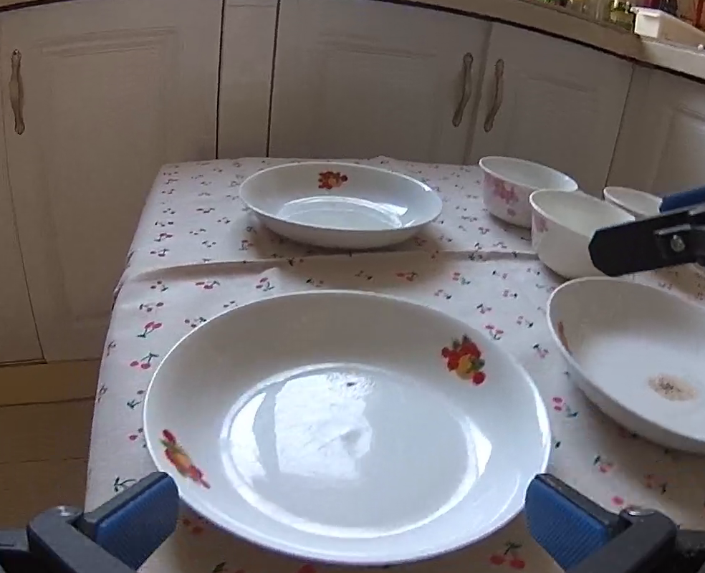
1. The point at (74,238) is less than 40 centimetres from camera, true? (Y/N)
N
2. Straight-line distance, the point at (142,245) to the point at (568,4), in cm? Say it as you would aloud.
one hundred twenty-four centimetres
3. Is it the point at (535,239) or the point at (510,473) that's farther from the camera?
the point at (535,239)
4. Ranking the point at (568,4) and the point at (142,245) by distance from the camera, which comes out farther?
the point at (568,4)
5. The point at (422,522) or the point at (539,9): which one is farther away from the camera?
the point at (539,9)
6. So how far is the point at (422,522) from the point at (539,9), in cm? Say it as you would aloud.
ninety-one centimetres
